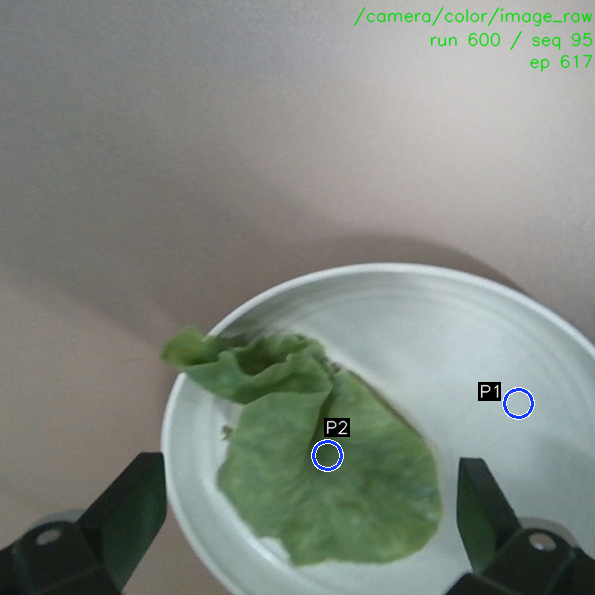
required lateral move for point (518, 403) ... right
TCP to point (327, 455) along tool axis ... 5.1 cm
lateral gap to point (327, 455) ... 0.3 cm right
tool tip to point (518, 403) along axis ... 4.0 cm
